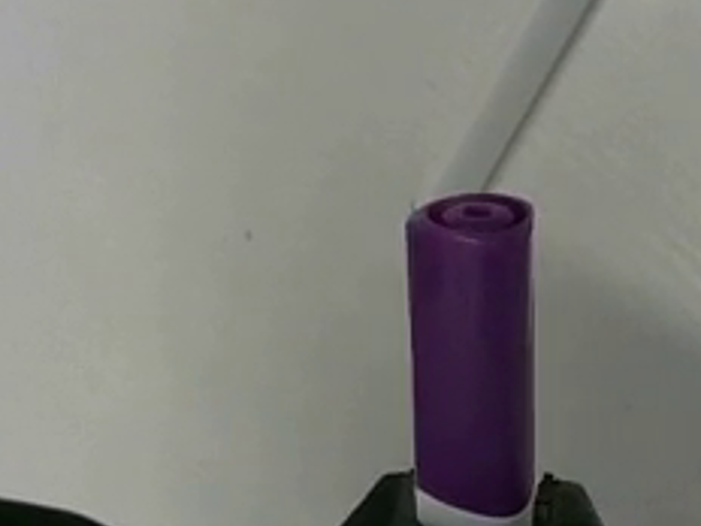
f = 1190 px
- If the image were mistakenly rotated a full 360 degrees, which side of centre would the lilac cylinder at pixel (469, 243) land on, right or left?
- right
- Which way should the camera pan to bring the lilac cylinder at pixel (469, 243) to the middle of the frame: right or left?
- right
